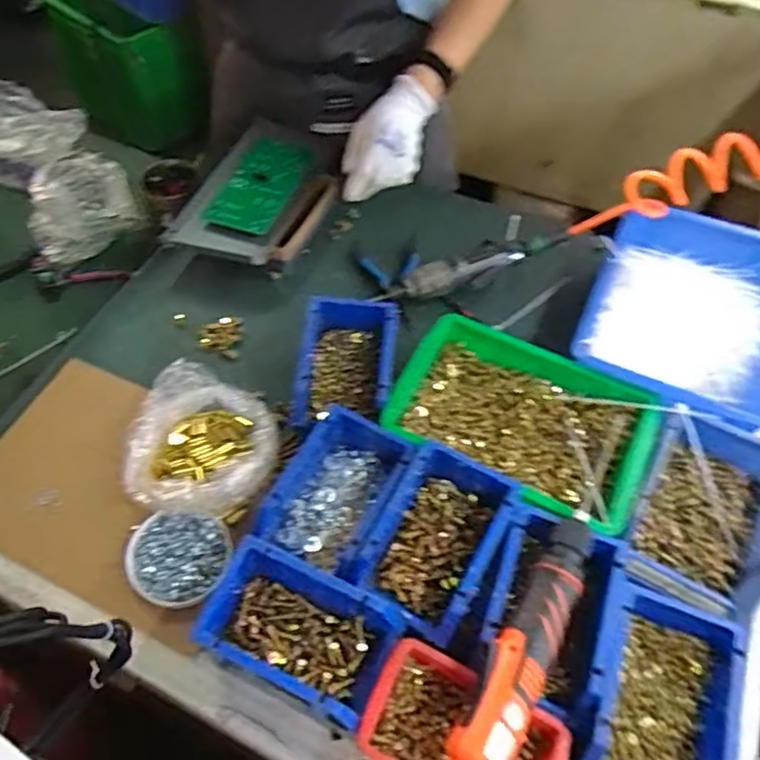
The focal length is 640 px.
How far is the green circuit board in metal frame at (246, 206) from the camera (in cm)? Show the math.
Endpoints: (307, 137), (217, 257)
True size ~ 21.3 cm
Apparent size = sqrt((307 - 217)**2 + (257 - 137)**2) = 150 px
Distance from the camera = focal length * true size / apparent size = 640 * 21.3 / 150 = 90.9 cm
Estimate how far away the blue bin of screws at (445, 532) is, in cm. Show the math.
Endpoints: (491, 470), (409, 626)
True size ~ 16.5 cm
Apparent size = sqrt((491 - 409)**2 + (626 - 470)**2) = 176 px
Distance from the camera = focal length * true size / apparent size = 640 * 16.5 / 176 = 60.0 cm
